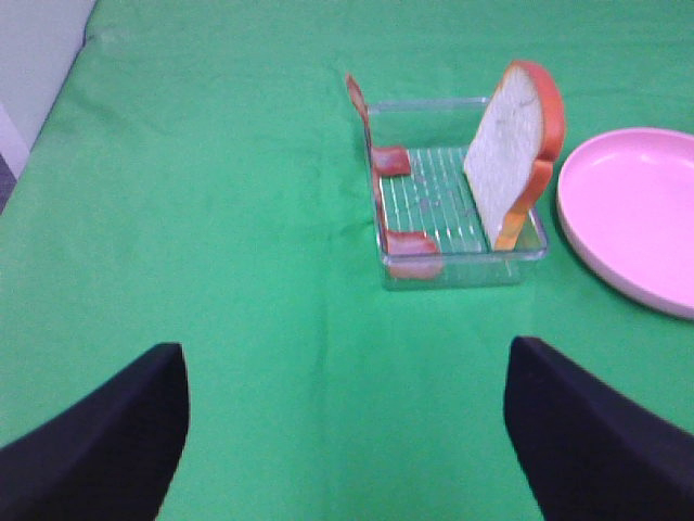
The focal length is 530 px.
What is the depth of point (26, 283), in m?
0.442
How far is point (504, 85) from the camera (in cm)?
44.6
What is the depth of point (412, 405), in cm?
38.6
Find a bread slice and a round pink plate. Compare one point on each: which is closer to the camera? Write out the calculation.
Bread slice: pixel (514, 151), depth ≈ 42.8 cm
Round pink plate: pixel (625, 190), depth ≈ 51.6 cm
Comparison: 42.8 < 51.6
Answer: bread slice
